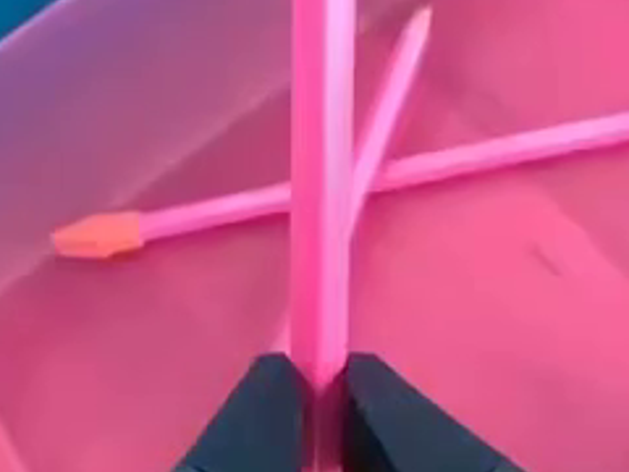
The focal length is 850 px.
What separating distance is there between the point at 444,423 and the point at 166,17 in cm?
15.2

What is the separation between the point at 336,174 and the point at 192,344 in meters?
0.13

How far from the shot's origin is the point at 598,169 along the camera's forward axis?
8.79 inches

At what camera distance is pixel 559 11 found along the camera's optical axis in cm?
24.2

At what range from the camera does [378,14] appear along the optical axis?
251 millimetres

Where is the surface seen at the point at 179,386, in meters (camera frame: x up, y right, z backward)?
(-0.039, -0.035, -0.217)

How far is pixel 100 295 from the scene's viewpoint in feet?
0.75

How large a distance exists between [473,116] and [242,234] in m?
0.07

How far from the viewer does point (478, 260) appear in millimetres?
218

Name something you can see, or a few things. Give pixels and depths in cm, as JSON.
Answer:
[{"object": "pink pencil", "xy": [313, 116], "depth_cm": 9.6}]

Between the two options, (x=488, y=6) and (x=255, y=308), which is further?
(x=488, y=6)

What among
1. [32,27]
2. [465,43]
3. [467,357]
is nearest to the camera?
[32,27]

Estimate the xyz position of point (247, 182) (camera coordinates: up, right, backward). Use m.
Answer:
(0.015, -0.019, -0.236)

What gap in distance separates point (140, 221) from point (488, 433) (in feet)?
0.35

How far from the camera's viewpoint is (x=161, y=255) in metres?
0.23

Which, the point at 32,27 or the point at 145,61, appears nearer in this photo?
the point at 32,27

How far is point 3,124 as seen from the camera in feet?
0.66

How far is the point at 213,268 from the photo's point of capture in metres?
0.23
